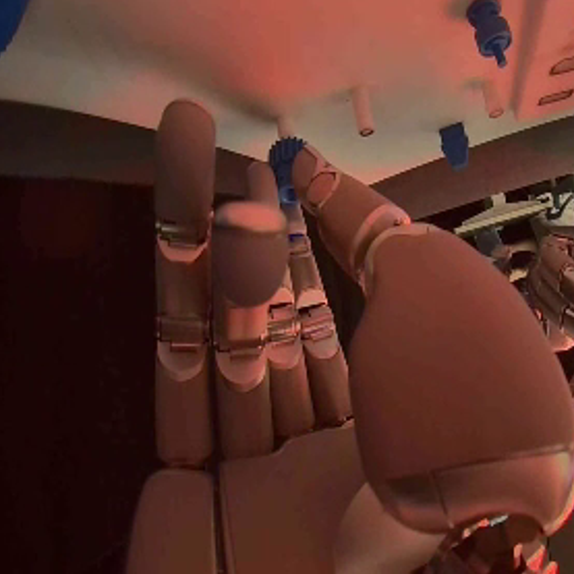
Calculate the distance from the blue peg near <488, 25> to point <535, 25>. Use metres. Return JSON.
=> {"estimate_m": 0.028}
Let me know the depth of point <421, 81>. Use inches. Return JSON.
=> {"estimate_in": 4.4}
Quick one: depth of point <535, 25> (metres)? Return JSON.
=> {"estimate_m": 0.059}
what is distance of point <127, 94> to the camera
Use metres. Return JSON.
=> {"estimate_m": 0.092}
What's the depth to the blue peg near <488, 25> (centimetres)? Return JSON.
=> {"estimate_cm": 6.2}
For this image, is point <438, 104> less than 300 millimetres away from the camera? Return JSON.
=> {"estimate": true}
